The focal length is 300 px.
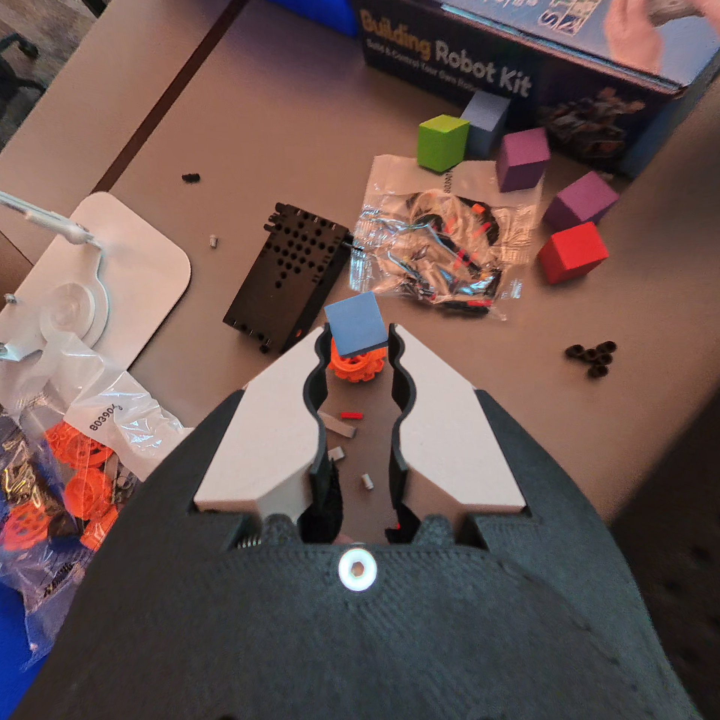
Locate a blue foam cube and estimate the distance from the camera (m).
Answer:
[355,326], 0.142 m

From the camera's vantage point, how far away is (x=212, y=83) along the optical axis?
29.9 cm

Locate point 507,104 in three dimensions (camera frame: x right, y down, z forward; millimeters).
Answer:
(101, -175, 207)

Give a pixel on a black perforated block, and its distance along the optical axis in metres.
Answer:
(288, 272), 0.225 metres

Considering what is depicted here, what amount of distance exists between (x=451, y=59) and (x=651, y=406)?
0.869 feet

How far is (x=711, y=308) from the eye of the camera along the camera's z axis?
0.611 ft

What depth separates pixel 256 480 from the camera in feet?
0.22

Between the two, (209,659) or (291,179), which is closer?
(209,659)

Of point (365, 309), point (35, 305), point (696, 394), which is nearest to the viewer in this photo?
point (365, 309)

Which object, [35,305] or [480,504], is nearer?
[480,504]

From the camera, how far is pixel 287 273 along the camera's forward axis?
0.23 m

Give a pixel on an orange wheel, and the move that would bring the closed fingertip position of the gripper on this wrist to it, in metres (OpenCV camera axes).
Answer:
(356, 366), offset (-0.002, 0.020, 0.048)

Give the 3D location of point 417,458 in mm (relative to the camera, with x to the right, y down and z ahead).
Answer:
(14, 23, 72)

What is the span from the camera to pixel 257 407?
0.284 feet

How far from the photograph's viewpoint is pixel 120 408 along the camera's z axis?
23.1 centimetres

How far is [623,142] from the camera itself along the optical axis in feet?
0.60

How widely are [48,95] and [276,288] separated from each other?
411 millimetres

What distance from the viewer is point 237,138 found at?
283 millimetres

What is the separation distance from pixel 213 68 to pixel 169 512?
1.367 feet

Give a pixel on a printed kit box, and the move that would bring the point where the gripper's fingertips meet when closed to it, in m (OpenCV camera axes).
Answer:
(545, 58), offset (0.107, -0.159, 0.023)

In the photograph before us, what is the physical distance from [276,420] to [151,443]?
0.20m
